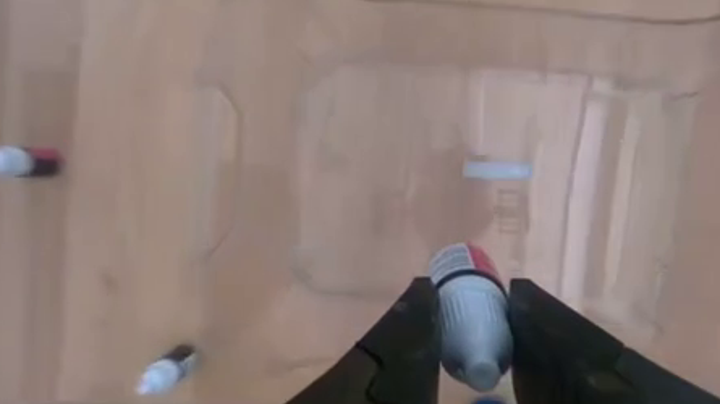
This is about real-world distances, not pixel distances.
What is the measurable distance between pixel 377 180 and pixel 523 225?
0.09 metres

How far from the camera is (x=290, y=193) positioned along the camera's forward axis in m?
0.33

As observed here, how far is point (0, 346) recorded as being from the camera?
0.36 meters

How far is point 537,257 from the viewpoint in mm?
306

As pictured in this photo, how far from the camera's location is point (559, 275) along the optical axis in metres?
0.30

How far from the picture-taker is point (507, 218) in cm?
30.8

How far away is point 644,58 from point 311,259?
0.756ft

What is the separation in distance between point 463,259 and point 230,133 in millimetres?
241

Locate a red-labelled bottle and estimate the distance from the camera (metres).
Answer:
(463,307), 0.100 metres

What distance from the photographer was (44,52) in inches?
13.68

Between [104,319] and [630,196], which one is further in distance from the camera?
[104,319]

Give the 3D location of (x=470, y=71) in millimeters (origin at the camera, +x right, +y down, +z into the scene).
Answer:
(65, -76, 308)

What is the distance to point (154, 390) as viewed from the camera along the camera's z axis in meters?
0.31

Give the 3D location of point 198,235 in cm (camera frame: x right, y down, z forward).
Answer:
(-9.9, 2.1, 33.8)

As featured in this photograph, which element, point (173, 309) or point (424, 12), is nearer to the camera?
point (424, 12)

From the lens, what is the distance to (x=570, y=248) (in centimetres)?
30.2

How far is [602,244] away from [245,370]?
23.5 cm
